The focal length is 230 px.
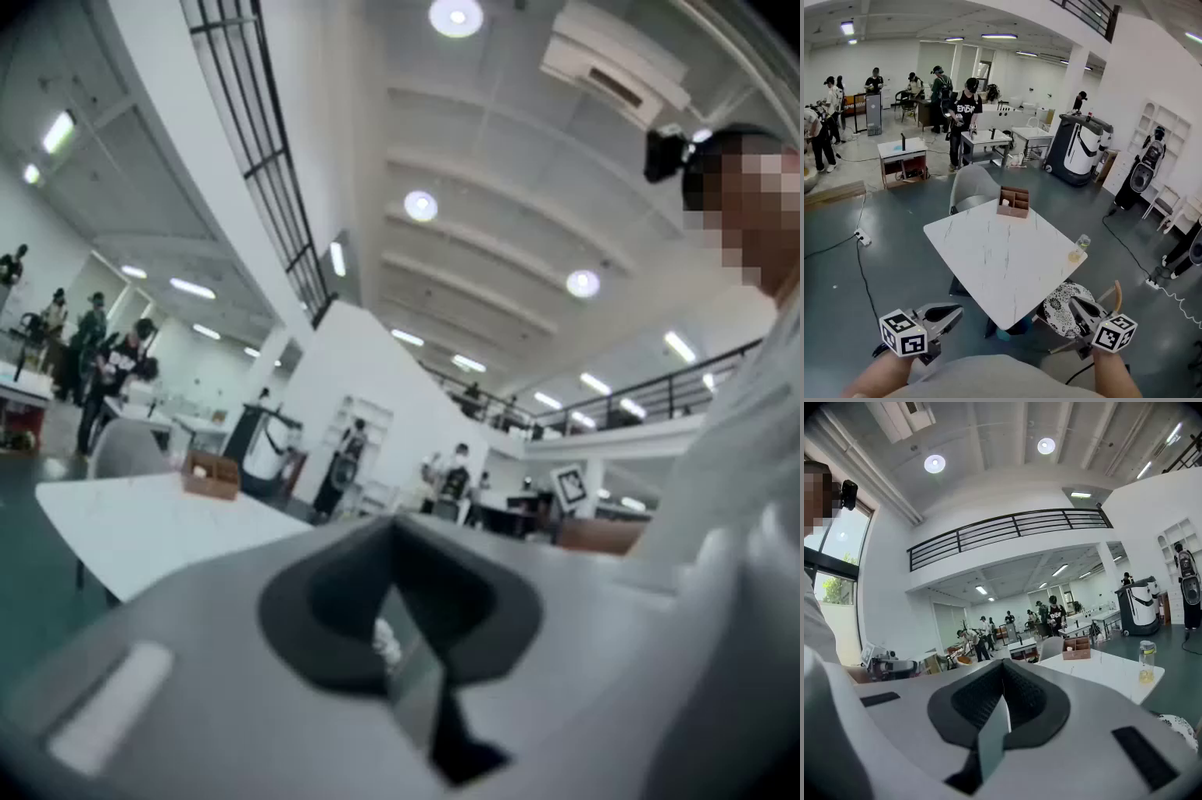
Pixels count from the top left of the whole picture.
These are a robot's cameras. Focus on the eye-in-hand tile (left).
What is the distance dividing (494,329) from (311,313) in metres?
5.54

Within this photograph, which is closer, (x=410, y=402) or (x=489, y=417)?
(x=410, y=402)

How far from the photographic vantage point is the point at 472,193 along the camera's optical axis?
3.78m

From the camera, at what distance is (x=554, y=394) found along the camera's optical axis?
8.09 metres

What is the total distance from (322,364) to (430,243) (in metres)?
4.14

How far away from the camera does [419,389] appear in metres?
4.32

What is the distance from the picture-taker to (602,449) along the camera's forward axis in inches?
133.19

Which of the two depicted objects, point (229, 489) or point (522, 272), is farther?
point (522, 272)

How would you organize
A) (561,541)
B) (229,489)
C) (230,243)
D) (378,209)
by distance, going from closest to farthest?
1. (561,541)
2. (229,489)
3. (230,243)
4. (378,209)

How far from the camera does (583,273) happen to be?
3138 millimetres

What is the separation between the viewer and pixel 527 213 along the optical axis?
3.72 meters

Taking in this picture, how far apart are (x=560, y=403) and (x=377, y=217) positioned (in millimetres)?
9039

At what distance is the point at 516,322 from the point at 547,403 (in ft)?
14.36

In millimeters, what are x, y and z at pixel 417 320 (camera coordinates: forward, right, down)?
(8217, 658, -2842)

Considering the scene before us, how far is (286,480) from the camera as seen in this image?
10.537 ft

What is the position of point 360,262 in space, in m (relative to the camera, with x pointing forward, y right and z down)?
(4.995, -0.907, -3.246)

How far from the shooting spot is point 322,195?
115.45 inches
